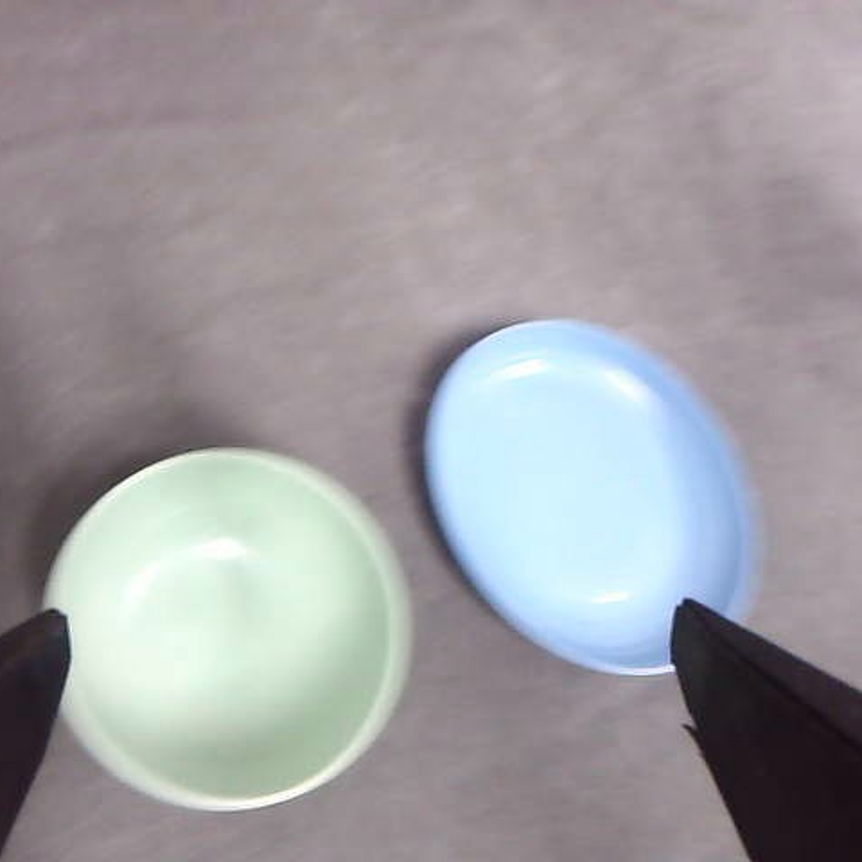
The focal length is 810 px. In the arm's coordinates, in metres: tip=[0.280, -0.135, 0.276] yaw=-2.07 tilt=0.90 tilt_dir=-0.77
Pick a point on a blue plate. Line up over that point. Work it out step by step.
Blue plate: pixel (589, 494)
Where the gripper would land: (193, 778)
Error right in the image ≈ 0.209 m
Error up in the image ≈ 0.155 m
Image right, in the arm's axes = (cos(yaw), sin(yaw)) = (cos(-2.07), sin(-2.07)) = (-0.479, -0.878)
Image up, in the arm's axes = (-sin(yaw), cos(yaw)) = (0.878, -0.479)
Move = error right * image right + error up * image up = 0.209 * (-0.479, -0.878) + 0.155 * (0.878, -0.479) = (0.036, -0.258) m
Goal = tip + move = (0.280, -0.135) + (0.036, -0.258) = (0.316, -0.393) m
Distance to move = sqrt(0.036^2 + (-0.258)^2) = 0.260 m
Lined up to begin with (within 0.02 m)? 0.260 >= 0.02, so no
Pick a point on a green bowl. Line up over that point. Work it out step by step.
Green bowl: pixel (230, 593)
Where the gripper would land: (193, 778)
Error right in the image ≈ 0.013 m
Error up in the image ≈ 0.081 m
Image right, in the arm's axes = (cos(yaw), sin(yaw)) = (cos(-2.07), sin(-2.07)) = (-0.479, -0.878)
Image up, in the arm's axes = (-sin(yaw), cos(yaw)) = (0.878, -0.479)
Move = error right * image right + error up * image up = 0.013 * (-0.479, -0.878) + 0.081 * (0.878, -0.479) = (0.065, -0.050) m
Goal = tip + move = (0.280, -0.135) + (0.065, -0.050) = (0.345, -0.185) m
Distance to move = sqrt(0.065^2 + (-0.050)^2) = 0.082 m
Lined up to begin with (within 0.02 m)? 0.082 >= 0.02, so no
